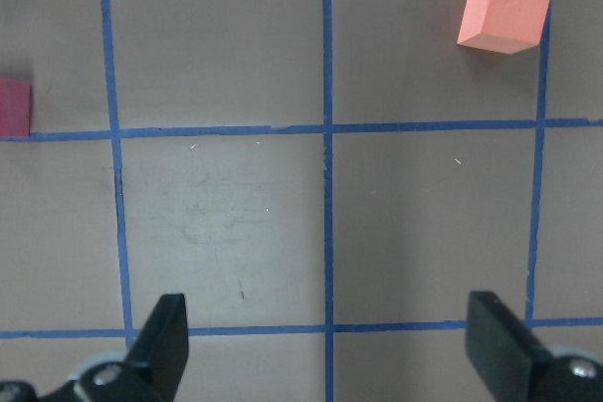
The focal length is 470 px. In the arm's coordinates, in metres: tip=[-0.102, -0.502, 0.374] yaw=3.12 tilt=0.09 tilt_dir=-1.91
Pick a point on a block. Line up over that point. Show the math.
Block: pixel (506, 5)
Spot straight below the gripper: (301, 183)
Offset right in the picture ≈ 0.200 m
Offset up in the picture ≈ 0.176 m
Picture right, in the arm's axes = (cos(yaw), sin(yaw)) = (cos(3.12), sin(3.12)) = (-1.000, 0.022)
Picture up, in the arm's axes = (-sin(yaw), cos(yaw)) = (-0.022, -1.000)
Move = offset right × picture right + offset up × picture up = 0.200 × (-1.000, 0.022) + 0.176 × (-0.022, -1.000) = (-0.204, -0.172) m
Target = tip + move = (-0.102, -0.502) + (-0.204, -0.172) = (-0.306, -0.674) m
Distance to move = √((-0.204)² + (-0.172)²) = 0.267 m
Already lined up (within 0.02 m)? 0.267 ≥ 0.02, so no
